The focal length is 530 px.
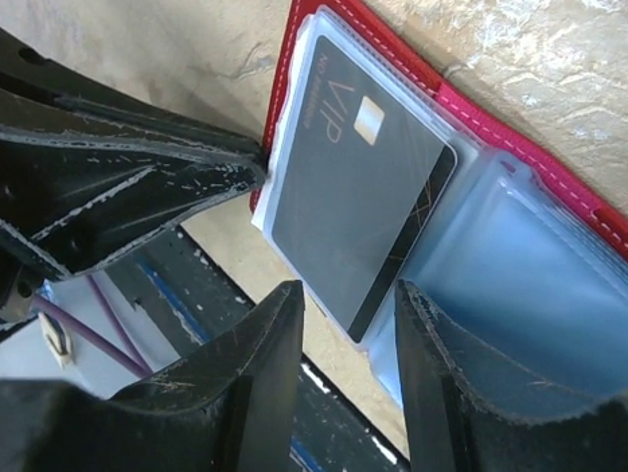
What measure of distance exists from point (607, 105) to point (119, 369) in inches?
21.31

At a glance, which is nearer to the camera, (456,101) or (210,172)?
(456,101)

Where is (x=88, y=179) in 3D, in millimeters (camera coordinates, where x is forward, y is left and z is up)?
(184, 76, 19)

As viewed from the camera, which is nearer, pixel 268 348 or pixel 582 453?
pixel 582 453

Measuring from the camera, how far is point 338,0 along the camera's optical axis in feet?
0.447

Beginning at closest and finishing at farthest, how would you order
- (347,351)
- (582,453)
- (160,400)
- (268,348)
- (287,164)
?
(582,453) < (160,400) < (268,348) < (287,164) < (347,351)

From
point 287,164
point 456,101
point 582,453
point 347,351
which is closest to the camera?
point 582,453

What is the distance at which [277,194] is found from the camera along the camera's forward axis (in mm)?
185

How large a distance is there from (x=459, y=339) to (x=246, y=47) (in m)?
0.131

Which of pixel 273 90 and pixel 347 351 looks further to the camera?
pixel 347 351

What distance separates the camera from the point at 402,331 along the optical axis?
12.3cm

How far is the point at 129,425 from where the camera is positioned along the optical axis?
44 millimetres

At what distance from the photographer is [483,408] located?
0.198 feet

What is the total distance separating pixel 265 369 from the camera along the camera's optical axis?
0.089 metres

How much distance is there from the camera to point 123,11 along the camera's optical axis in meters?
0.252

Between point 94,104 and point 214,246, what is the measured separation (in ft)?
0.359

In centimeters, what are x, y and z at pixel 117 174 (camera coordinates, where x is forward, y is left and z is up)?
(18.3, 6.6, 2.1)

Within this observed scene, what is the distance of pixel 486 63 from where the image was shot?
114 millimetres

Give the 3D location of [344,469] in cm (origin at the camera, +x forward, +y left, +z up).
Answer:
(24.0, -1.4, -10.6)

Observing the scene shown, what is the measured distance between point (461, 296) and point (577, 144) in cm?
4.6

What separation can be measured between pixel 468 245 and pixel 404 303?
0.82 inches

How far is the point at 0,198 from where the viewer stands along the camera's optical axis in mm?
175

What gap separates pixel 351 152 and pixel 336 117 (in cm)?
1.0
